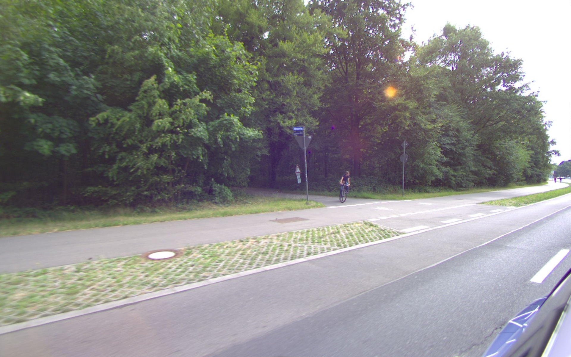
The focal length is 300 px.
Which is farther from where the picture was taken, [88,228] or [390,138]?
[390,138]

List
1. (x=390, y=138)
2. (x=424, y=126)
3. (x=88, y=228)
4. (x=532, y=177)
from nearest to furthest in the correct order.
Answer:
(x=88, y=228) < (x=424, y=126) < (x=390, y=138) < (x=532, y=177)

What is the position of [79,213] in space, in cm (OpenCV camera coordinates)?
(-616, 113, 899)

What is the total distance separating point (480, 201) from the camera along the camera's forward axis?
17007 mm

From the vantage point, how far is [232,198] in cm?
1281

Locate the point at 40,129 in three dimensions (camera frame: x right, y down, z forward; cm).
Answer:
(-686, -124, 840)

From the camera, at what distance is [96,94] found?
9094mm

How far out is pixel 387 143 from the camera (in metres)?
29.6

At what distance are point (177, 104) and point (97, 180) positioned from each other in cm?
531

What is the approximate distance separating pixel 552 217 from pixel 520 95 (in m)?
28.2

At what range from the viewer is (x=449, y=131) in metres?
27.5

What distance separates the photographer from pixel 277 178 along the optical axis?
33296 millimetres

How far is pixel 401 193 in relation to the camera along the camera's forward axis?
71.5 feet

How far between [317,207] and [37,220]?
9538 millimetres

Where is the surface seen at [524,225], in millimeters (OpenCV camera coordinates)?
(7529, 1503, 9160)

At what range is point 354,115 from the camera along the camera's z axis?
24.3 metres

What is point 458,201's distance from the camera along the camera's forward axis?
1693cm

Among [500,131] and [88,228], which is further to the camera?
[500,131]

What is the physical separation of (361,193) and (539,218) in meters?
10.1

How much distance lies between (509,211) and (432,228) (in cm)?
700

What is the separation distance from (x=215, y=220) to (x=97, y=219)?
339 centimetres

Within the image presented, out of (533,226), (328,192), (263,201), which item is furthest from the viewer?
(328,192)

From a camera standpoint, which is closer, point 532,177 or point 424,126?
point 424,126
